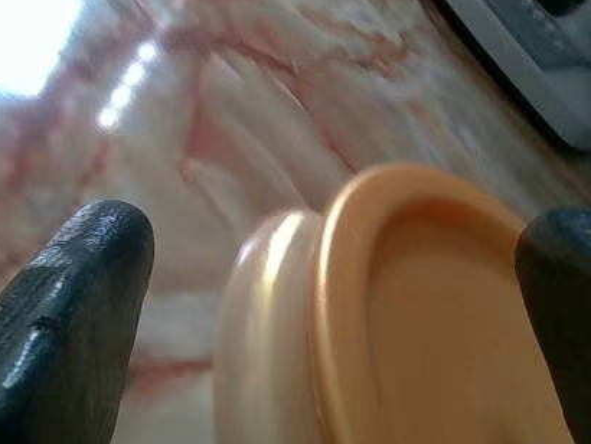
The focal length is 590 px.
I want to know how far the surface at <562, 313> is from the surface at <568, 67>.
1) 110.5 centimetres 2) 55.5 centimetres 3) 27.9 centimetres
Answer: 2
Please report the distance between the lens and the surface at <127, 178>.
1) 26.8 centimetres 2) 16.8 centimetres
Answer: 2
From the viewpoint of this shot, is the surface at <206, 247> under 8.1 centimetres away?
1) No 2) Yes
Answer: 1
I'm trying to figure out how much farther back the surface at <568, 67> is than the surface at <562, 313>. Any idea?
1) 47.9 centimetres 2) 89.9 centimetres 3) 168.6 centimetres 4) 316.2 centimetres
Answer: 1
